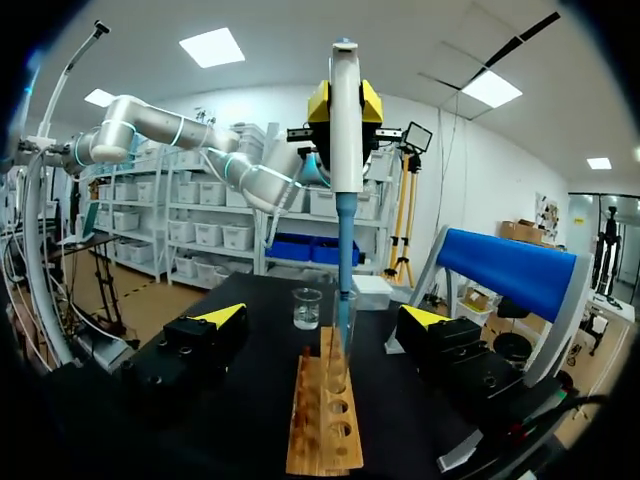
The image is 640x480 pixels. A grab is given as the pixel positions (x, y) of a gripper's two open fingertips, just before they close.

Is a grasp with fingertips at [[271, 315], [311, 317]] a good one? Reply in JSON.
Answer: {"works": false, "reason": "misses"}

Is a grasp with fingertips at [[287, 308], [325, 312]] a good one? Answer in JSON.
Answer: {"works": true}

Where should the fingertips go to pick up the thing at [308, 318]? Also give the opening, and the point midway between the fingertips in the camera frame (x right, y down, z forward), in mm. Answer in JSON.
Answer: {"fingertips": [[288, 309], [325, 312]], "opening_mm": 81, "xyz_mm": [-39, 169, 439]}

